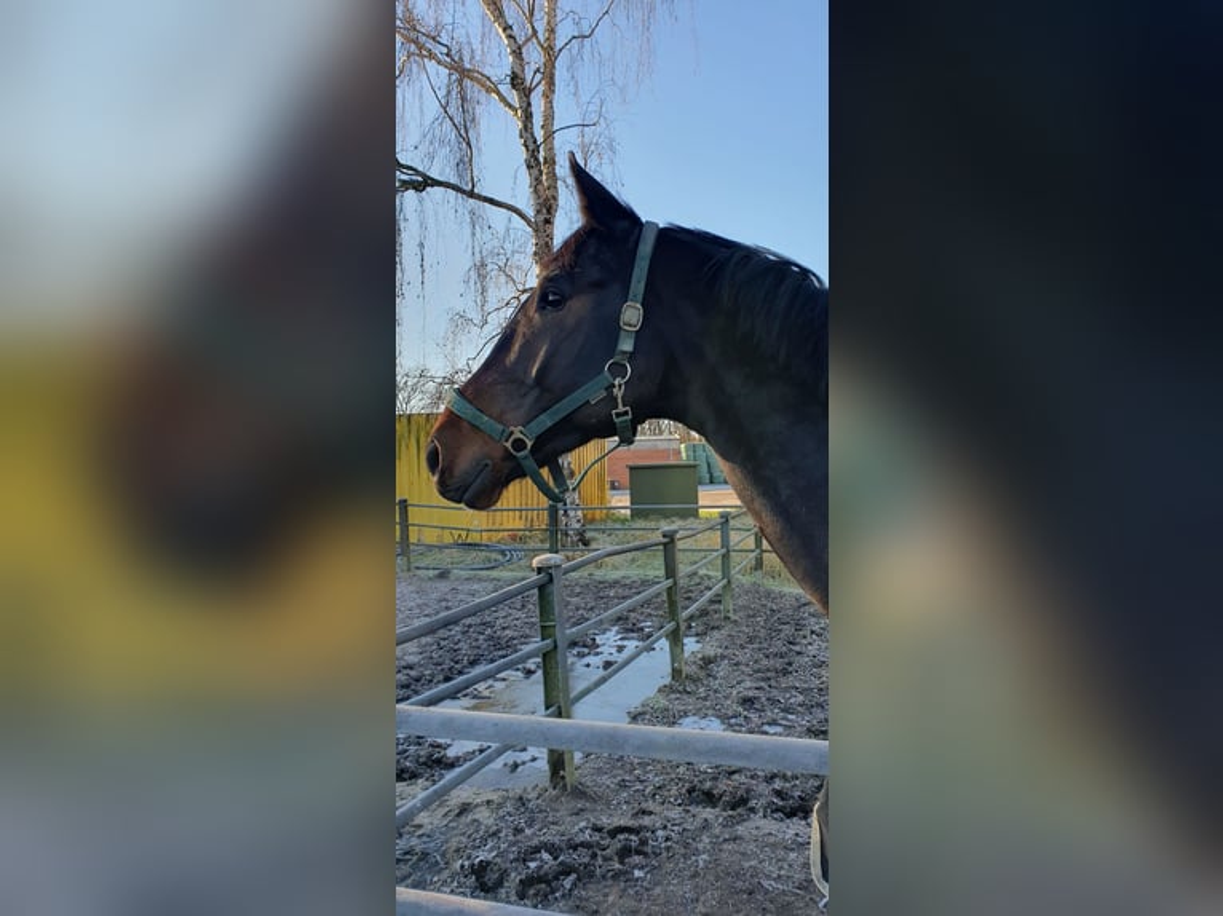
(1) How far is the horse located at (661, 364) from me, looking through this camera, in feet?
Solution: 5.0 feet
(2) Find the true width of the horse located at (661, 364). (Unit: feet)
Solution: 1.9 feet
